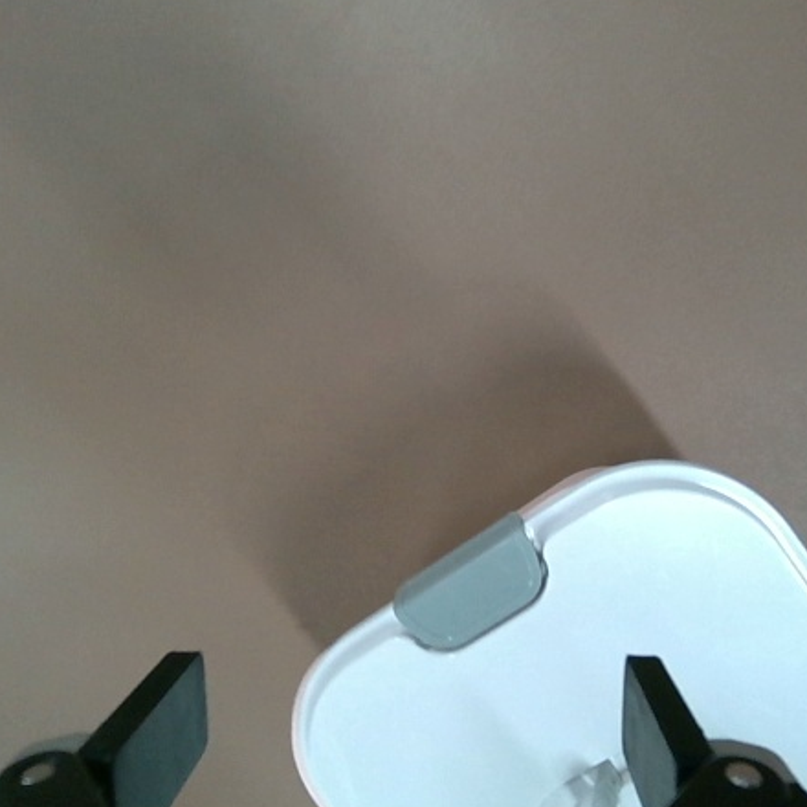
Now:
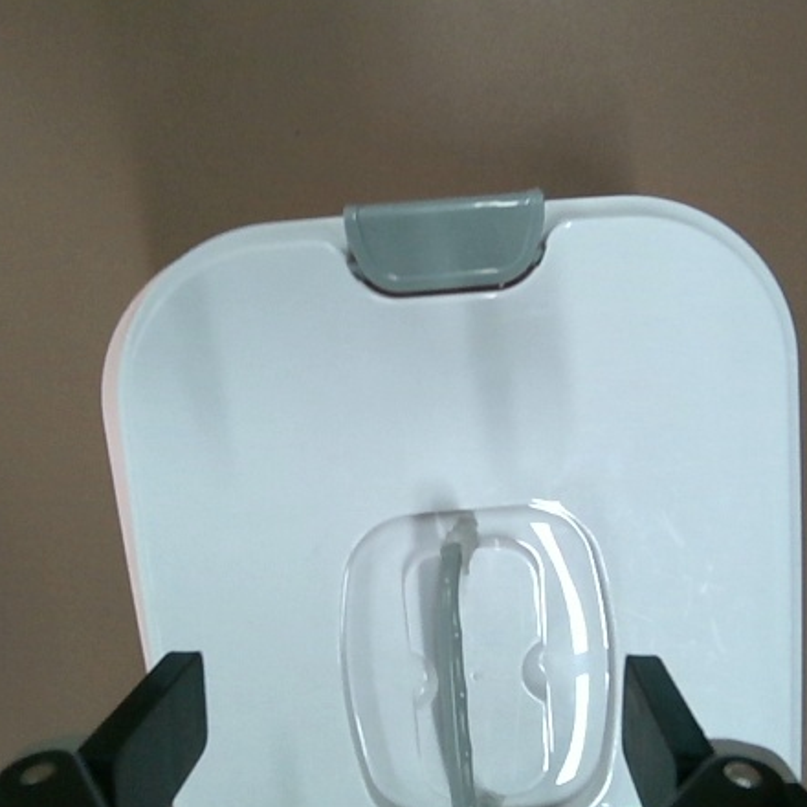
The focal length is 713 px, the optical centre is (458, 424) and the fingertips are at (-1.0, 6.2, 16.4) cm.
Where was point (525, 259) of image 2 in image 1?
[536, 578]
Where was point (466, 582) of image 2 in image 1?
out of view
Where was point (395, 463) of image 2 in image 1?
[528, 754]
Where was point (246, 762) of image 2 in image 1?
out of view
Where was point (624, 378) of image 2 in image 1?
[659, 617]
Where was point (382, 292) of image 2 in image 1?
[451, 649]
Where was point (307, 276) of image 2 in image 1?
[395, 667]
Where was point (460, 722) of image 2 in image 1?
out of view
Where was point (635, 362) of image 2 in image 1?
[660, 602]
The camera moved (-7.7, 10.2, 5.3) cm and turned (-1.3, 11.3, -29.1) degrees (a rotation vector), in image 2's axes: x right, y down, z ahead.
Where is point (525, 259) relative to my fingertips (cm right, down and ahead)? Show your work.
Same point in image 1: (536, 578)
Lens distortion: small
With the camera's turn undone = (536, 578) rotated by (1.3, -11.3, 29.1) degrees = (320, 546)
Parallax in y = 546 - 259 = 287 px
Pixels from centre = 546 - 424 = 122 px
Depth = (focal length * move down - pixels from centre * move ahead) / parallax = (713 * 10.2 - 122 * 5.3) / 287 = (7272.6 - 646.6) / 287 = 6626 / 287 = 23.1 cm
Right of the camera = (x - centre x) * depth / focal length = (525 - 458) * 23.1 / 713 = 2.2 cm
Down from the camera = (y - centre y) * depth / focal length = (259 - 424) * 23.1 / 713 = -5.3 cm
Offset = (right, down, depth) - fingertips = (2.2, -5.3, 23.1) - (-1.0, 6.2, 16.4) = (3.2, -11.5, 6.7) cm
Between the fingers? no
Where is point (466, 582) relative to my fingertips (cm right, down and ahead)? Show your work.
Same point in image 1: out of view, so can't triangulate
Depth by eye: about 25.7 cm
Right of the camera = (x - centre x) * depth / focal length = (466 - 458) * 25.7 / 713 = 0.3 cm
Down from the camera = (y - centre y) * depth / focal length = (582 - 424) * 25.7 / 713 = 5.7 cm
Offset = (right, down, depth) - fingertips = (0.3, 5.7, 25.7) - (-1.0, 6.2, 16.4) = (1.3, -0.5, 9.3) cm
Between the fingers? no
